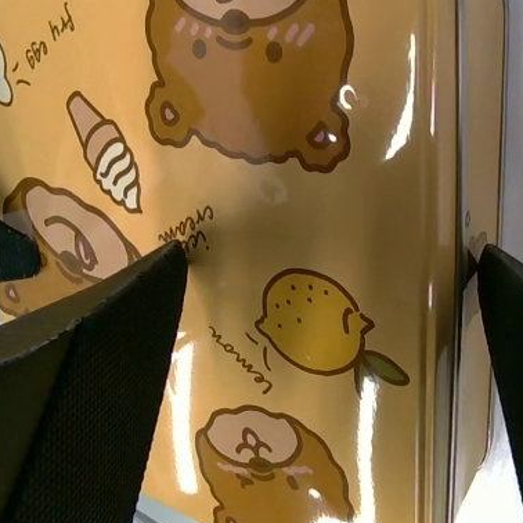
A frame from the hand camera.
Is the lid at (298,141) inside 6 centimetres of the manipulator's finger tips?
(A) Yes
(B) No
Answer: (A)
